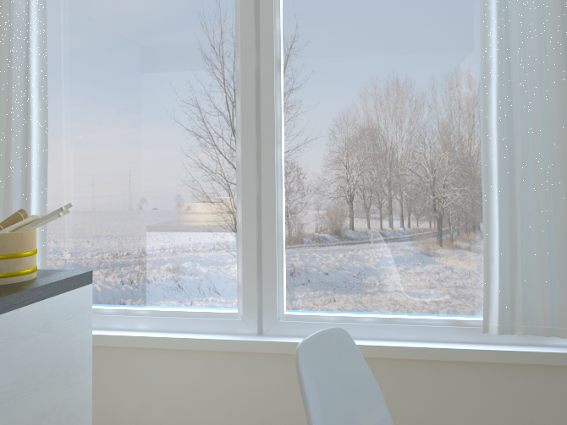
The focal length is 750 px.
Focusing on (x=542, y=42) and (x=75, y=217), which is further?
(x=75, y=217)

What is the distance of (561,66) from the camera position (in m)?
2.96

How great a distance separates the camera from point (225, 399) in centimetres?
333

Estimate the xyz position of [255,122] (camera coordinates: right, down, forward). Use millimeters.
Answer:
(-123, -401, 3335)

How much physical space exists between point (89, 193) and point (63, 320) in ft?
4.76

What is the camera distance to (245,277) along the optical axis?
11.0 feet

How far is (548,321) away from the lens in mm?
2981

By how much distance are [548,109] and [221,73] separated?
1392 mm

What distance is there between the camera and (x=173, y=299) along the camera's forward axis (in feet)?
11.3

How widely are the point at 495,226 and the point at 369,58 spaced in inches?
34.7

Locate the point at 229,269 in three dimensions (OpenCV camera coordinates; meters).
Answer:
(-0.24, 0.25, 3.40)

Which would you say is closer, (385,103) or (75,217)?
(385,103)

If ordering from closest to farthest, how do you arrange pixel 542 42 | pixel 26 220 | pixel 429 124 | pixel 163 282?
pixel 26 220 < pixel 542 42 < pixel 429 124 < pixel 163 282

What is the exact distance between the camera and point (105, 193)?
11.4 ft

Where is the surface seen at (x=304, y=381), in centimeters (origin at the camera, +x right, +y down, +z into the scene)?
(4, 33, 152)

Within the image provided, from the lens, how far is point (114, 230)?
3.47 m

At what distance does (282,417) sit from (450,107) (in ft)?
4.93

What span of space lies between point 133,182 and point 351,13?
126 centimetres

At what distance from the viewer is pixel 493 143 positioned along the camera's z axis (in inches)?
120

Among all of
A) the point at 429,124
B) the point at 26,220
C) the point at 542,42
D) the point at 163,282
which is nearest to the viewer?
the point at 26,220

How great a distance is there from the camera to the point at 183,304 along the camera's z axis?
3.44m

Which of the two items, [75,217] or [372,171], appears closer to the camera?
[372,171]

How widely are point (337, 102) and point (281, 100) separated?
0.25 metres
